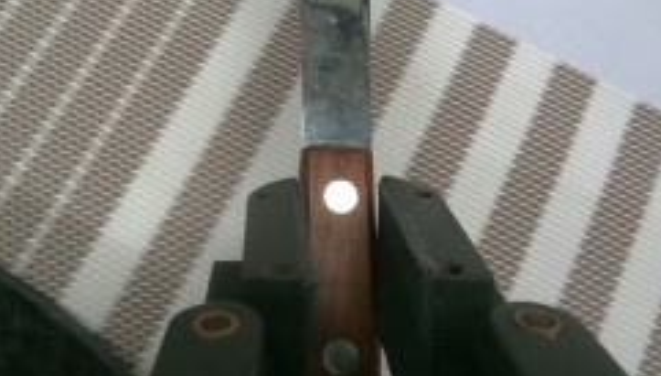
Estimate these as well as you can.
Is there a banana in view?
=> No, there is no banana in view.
Depth estimate for the knife near (335, 83), please. (Unit: cm) Roughly is fine. Answer in a sentence.
=> The camera is 10 cm from the knife near (335, 83).
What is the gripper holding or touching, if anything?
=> The wooden handle of a knife-like utensil
The spot at pixel (275, 286) — depth in cm? Roughly is fine. Answer in a sentence.
=> It's roughly 7 cm from the lens.
Is it the case that the spot at pixel (15, 333) lies farther from the camera than the spot at pixel (116, 262)? Answer yes or no.
=> No
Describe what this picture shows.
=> A black gripper is around the brown wooden handle of a flat metal utensil that looks like a knife, above a brown and white striped woven surface.
Estimate depth: the spot at pixel (549, 141). (Unit: cm) Roughly is fine. Answer in a sentence.
=> That's 15 cm.
